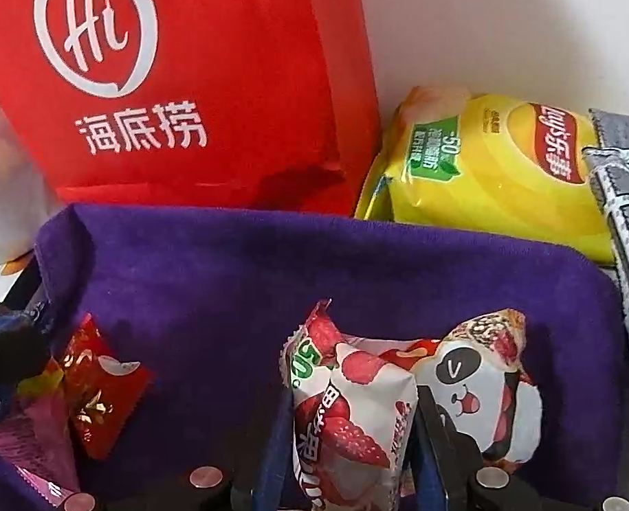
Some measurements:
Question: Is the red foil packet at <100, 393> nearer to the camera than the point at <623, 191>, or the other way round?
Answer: the point at <623, 191>

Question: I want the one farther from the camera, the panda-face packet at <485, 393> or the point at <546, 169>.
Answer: the point at <546, 169>

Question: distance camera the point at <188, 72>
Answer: 173 millimetres

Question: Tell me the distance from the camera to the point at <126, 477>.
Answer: 168 millimetres

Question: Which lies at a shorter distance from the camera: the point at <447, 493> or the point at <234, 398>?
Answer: the point at <447, 493>

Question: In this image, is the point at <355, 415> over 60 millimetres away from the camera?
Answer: yes

